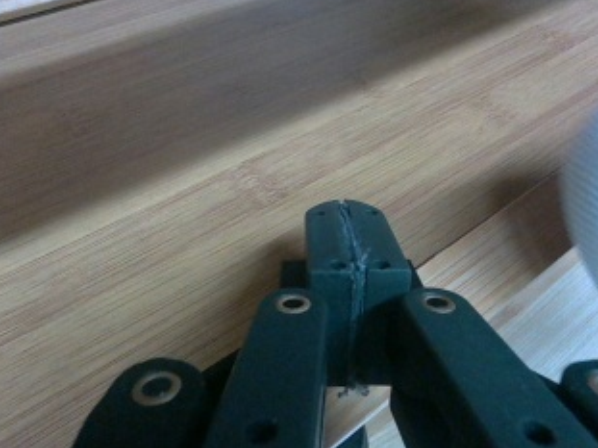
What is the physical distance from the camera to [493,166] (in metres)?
0.139

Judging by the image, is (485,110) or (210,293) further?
(485,110)

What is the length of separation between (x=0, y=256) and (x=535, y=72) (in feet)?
0.663

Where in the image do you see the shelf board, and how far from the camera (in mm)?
[133,187], 131 mm

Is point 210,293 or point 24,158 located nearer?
point 210,293

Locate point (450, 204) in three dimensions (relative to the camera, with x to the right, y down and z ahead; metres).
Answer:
(0.047, -0.006, 0.129)

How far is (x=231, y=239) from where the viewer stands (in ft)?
0.393

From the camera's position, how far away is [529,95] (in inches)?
6.37

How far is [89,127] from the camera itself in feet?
0.480

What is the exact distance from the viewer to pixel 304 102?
0.156 metres

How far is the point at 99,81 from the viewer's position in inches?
6.35

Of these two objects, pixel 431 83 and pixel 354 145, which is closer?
pixel 354 145

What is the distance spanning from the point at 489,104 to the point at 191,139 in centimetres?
11.1

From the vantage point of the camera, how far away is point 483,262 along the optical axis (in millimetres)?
113

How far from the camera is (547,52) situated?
7.07 inches

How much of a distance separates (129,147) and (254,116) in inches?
1.74

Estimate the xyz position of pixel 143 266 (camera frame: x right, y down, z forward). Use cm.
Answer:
(-4.3, 1.2, 11.4)

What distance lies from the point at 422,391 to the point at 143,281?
77mm
